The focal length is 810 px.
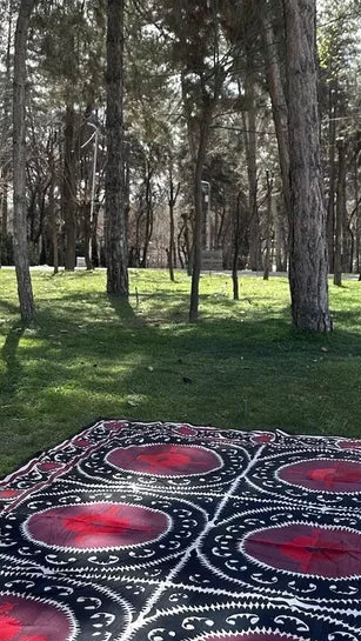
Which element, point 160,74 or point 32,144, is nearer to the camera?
point 160,74

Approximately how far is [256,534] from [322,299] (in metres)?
5.94

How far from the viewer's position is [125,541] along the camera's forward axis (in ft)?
11.5

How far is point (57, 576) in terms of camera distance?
3.16 metres

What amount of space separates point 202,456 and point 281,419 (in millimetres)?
1185

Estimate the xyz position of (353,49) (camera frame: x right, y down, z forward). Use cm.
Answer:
(618, -965, 2899)

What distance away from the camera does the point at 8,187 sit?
24439 mm

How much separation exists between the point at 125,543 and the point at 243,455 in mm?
1504

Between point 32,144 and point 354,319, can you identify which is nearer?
point 354,319

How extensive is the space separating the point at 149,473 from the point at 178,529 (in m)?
0.83

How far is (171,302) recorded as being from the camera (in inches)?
507

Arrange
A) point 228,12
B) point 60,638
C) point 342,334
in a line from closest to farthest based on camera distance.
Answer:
point 60,638
point 342,334
point 228,12

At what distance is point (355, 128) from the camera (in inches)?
1199

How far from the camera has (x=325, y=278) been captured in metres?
9.25

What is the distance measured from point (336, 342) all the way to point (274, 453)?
13.7 ft

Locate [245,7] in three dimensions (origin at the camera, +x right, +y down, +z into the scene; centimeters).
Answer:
(88, -425, 1107)

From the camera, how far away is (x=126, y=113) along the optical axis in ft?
55.3

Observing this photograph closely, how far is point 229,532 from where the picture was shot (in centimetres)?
364

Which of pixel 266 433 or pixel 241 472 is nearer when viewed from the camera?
pixel 241 472

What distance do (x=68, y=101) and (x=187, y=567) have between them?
1342 cm

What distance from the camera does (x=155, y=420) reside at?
5.72 metres

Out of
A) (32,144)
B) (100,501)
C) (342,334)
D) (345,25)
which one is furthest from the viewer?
(32,144)

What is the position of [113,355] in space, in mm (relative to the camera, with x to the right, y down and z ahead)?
(-663, 351, 8023)
